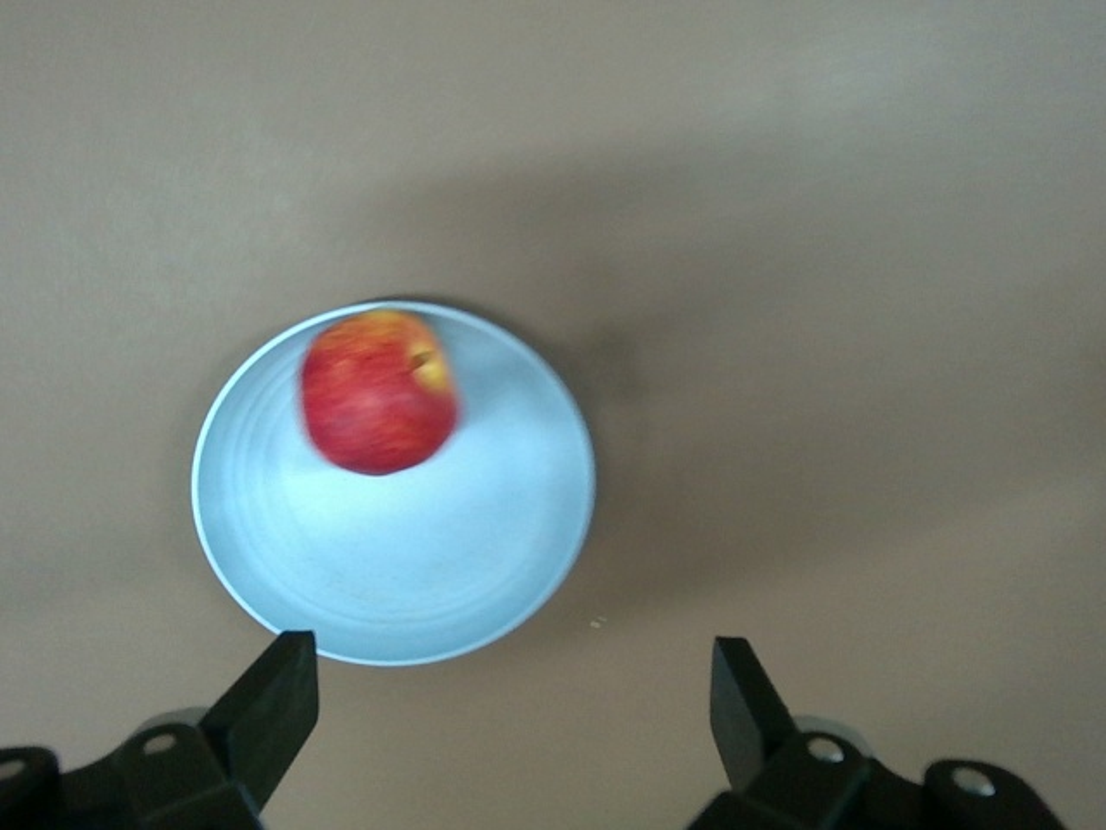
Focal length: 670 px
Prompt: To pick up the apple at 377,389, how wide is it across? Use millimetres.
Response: 66 millimetres

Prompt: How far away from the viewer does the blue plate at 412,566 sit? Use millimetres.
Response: 369 millimetres

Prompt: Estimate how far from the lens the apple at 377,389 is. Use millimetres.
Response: 282 millimetres

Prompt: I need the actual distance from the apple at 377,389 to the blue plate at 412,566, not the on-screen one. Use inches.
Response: 5.0 inches

